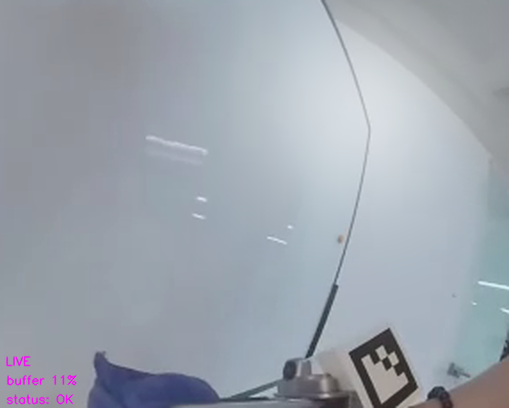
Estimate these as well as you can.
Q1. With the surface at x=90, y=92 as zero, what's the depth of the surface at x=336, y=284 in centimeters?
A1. Around 75.9 centimeters

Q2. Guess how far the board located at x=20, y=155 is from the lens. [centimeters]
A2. Around 14.2 centimeters

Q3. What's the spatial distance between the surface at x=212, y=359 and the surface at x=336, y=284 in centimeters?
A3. Around 67.3 centimeters

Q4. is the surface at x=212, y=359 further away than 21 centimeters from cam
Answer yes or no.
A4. Yes

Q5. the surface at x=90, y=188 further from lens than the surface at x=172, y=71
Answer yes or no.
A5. No

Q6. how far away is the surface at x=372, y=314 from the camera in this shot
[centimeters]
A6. Around 92.8 centimeters

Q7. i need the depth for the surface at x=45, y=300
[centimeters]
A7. Around 15.4 centimeters

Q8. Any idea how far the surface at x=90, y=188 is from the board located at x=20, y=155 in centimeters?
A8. Around 6.0 centimeters

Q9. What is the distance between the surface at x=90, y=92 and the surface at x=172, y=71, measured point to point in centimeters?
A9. Around 9.2 centimeters

